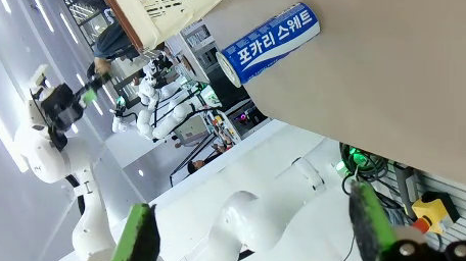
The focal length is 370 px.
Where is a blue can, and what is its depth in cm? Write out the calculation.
Pixel: (288, 31)
Opposite edges: (259, 27), (279, 58)
Size in pixels = √((279 − 259)² + (58 − 27)²) = 37 px
True size ≈ 4.8 cm
Depth = focal length × true size ÷ size in pixels = 370 × 4.8 ÷ 37 = 48.0 cm
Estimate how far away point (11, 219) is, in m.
2.367
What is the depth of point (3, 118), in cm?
330.9
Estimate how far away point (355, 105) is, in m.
0.526
